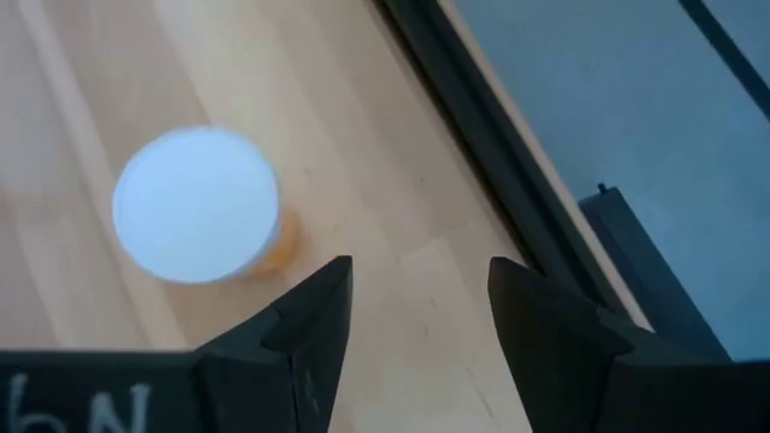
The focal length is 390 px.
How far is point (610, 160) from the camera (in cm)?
69.4
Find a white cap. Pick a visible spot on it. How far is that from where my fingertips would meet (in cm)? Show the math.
Where the fingertips would meet: at (422, 281), depth ≈ 10.9 cm
White cap: at (196, 203), depth ≈ 11.0 cm
Ahead = object depth - fingertip depth = 11.0 - 10.9 = 0.1 cm
Right of the fingertips ≈ -6.4 cm
Down from the fingertips ≈ -2.2 cm
Distance = √(ahead² + right² + down²) = √(0.1² + (-6.4)² + (-2.2)²) = 6.8 cm
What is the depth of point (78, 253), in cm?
16.7
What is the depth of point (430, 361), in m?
0.17
